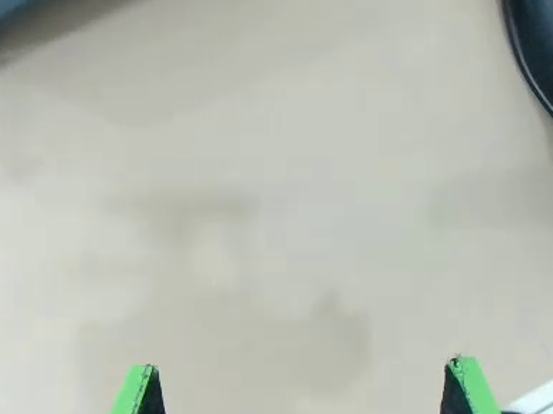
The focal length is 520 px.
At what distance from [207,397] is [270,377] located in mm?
38

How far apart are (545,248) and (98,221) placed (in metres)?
0.26

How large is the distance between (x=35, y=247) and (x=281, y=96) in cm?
16.0

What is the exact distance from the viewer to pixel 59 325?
272 mm

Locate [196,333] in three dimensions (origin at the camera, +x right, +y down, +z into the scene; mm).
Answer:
(-44, 69, 276)

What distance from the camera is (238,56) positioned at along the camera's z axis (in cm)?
27.1

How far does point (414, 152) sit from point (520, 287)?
0.343 feet

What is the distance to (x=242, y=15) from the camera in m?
0.27

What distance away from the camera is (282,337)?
278 mm

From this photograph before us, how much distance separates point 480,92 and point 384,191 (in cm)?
8.2

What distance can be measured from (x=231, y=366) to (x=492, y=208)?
0.568 ft

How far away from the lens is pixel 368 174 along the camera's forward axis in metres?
0.28

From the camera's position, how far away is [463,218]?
280 mm

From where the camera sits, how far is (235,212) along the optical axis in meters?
0.27

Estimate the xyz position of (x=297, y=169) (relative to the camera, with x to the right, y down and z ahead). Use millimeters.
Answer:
(11, -20, 275)

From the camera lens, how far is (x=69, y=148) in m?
0.27

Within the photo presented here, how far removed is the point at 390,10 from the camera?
273 millimetres

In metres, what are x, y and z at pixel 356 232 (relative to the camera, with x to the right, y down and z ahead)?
(0.043, 0.014, 0.277)
